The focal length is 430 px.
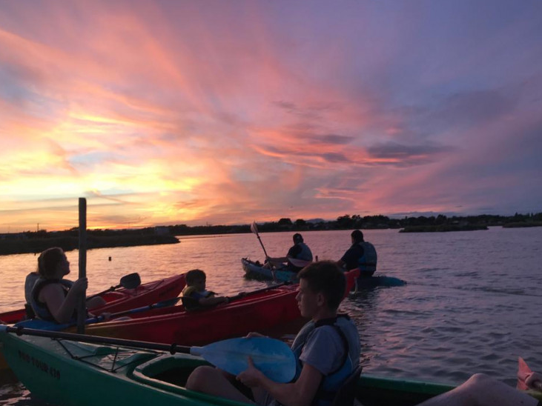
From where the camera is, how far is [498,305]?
1138 cm

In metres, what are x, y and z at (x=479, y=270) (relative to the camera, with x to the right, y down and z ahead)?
(9.74, 3.16, 20.21)

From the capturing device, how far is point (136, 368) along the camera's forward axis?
12.5 ft

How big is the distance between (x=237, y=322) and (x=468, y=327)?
16.0ft

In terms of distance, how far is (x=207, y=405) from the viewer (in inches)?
117

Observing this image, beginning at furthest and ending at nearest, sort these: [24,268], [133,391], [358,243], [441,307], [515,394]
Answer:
[24,268] → [358,243] → [441,307] → [133,391] → [515,394]

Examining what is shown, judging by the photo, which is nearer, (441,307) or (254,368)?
(254,368)

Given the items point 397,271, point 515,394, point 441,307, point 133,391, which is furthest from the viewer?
point 397,271

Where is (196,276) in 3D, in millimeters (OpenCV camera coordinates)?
(-1207, 1193, 6878)

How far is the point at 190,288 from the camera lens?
23.0 ft

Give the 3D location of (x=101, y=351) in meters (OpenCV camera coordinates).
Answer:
(-1.72, 1.51, 4.31)

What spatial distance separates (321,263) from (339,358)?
1.86ft

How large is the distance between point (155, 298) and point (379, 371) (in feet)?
20.8

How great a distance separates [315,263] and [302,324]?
6962 millimetres

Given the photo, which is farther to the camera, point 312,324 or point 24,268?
point 24,268

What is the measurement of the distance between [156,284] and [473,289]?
1027cm

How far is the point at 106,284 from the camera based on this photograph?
1936cm

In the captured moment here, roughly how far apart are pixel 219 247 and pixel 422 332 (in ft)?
176

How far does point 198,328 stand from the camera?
7222 millimetres

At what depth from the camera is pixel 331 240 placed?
78166 millimetres

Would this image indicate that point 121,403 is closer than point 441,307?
Yes

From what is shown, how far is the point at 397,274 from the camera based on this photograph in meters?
19.5

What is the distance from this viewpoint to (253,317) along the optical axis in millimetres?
8151
